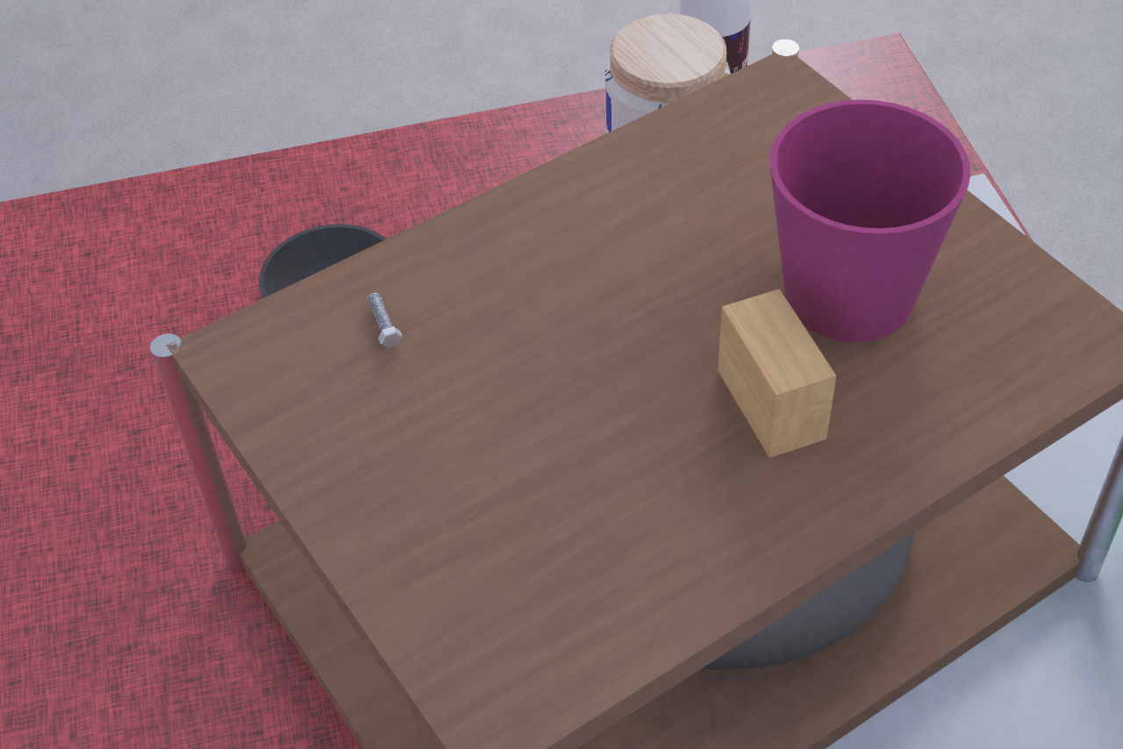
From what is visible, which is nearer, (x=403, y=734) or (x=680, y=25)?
(x=403, y=734)

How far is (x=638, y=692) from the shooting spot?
0.61 m

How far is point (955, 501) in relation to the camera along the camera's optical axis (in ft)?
2.20

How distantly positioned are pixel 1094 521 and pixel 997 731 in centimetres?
11.9

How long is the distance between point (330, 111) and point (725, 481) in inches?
66.96

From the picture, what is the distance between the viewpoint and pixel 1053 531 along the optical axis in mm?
843

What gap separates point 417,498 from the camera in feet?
2.19

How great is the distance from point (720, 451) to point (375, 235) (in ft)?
1.27

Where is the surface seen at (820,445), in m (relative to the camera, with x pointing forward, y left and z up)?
(0.679, -0.112, -0.031)

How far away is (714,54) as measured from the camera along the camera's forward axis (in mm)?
946

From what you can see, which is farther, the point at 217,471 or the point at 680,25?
the point at 680,25

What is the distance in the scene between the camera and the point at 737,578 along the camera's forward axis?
637 mm

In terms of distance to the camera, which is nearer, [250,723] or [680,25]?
[250,723]

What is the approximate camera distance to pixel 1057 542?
83.9 cm

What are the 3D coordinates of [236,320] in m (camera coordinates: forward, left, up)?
(0.739, 0.153, 0.025)

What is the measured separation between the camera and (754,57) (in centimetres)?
231.3

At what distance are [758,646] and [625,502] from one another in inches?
6.58
